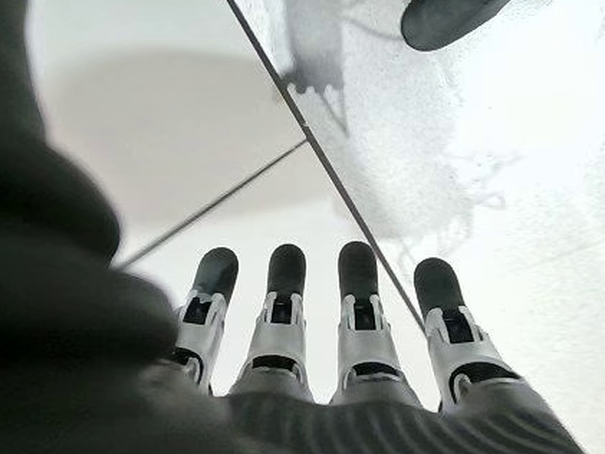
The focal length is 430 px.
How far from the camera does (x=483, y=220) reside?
55.8 cm

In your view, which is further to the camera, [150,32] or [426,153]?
[426,153]

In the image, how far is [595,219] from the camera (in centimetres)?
53.1

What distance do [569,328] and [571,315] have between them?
0.065 ft

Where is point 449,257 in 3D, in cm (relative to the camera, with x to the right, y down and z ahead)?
(19.8, 4.3, 58.3)

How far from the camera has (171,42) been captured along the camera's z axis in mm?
376

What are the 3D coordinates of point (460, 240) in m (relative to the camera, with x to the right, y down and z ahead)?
(0.209, 0.019, 0.572)

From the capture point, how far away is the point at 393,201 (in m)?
0.576

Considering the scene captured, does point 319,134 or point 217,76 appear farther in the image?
point 319,134

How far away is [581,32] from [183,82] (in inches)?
16.41

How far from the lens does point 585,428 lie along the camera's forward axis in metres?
0.619

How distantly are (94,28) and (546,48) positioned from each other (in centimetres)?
45.2

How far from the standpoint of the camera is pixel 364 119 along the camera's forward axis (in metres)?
0.552

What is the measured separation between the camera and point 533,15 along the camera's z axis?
0.481m

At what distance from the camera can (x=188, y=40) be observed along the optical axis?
39.1cm

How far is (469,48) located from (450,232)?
21.8 cm

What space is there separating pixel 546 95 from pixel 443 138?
0.115 m

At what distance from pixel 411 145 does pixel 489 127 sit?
8.9 centimetres

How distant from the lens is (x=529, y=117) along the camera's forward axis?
51.2 centimetres

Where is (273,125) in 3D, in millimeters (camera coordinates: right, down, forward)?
(-30, -102, 441)
